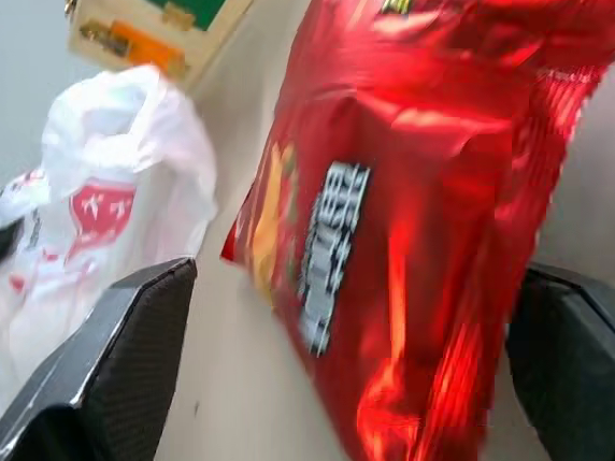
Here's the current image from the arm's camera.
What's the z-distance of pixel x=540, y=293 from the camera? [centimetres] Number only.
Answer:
7.7
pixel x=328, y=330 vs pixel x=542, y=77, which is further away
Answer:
pixel x=328, y=330
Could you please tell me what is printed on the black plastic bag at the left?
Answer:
The bag is white, with a red print.
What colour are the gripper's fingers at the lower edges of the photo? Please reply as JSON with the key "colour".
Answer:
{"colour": "black"}
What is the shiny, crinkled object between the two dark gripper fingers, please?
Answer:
It is a shiny foil packet, like those used for snacks.
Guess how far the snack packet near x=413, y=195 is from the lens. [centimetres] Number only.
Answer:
7.5
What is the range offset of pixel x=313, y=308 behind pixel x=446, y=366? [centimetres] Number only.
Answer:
3.6
